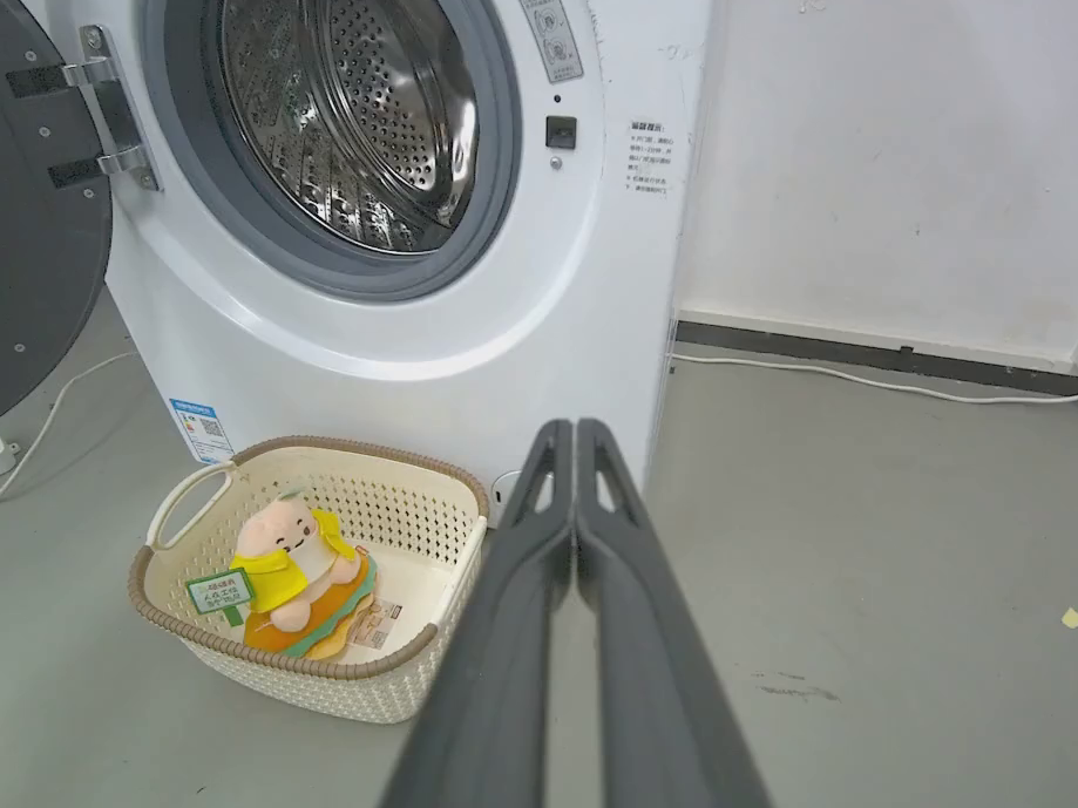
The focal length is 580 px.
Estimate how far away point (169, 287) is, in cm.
59.7
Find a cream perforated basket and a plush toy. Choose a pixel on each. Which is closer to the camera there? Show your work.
Cream perforated basket: pixel (408, 503), depth ~ 65.3 cm
Plush toy: pixel (310, 574), depth ~ 55.1 cm
Compare the depths: 55.1 < 65.3
Closer to the camera: plush toy
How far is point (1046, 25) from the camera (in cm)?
68.6
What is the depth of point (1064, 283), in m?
0.855
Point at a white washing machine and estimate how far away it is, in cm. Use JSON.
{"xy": [367, 169], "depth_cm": 54.6}
